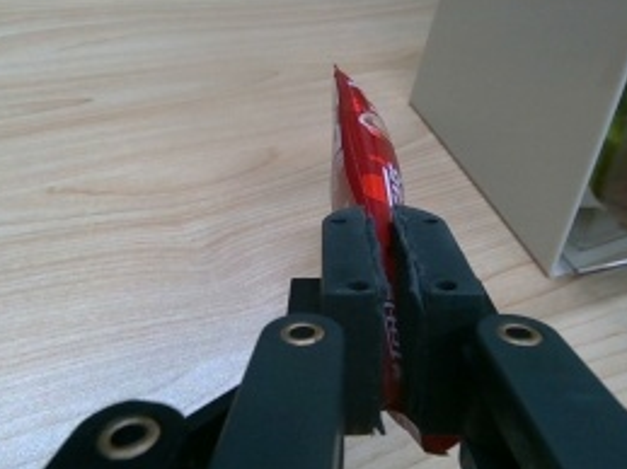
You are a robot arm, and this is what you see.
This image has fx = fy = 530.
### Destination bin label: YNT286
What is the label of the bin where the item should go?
The destination bin label is YNT286.

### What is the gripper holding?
A shiny red packet

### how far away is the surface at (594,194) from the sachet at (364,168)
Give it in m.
0.123

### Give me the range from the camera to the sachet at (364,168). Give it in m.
0.130

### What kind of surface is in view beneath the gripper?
It is a light surface with a wood-grain pattern.

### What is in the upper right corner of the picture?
A grey box-like object with an open side

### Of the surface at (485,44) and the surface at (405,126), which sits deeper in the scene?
surface at (405,126)

